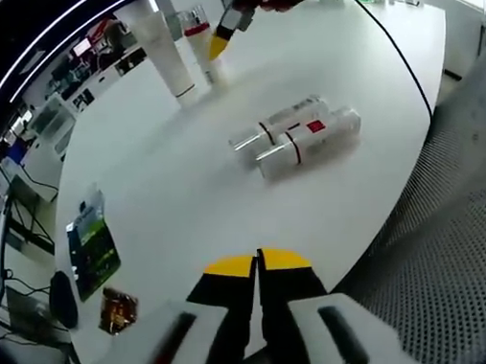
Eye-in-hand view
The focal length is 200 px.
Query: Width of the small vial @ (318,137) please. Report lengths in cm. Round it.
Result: Around 3 centimeters.
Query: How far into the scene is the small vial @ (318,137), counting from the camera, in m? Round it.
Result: Around 0.19 meters.
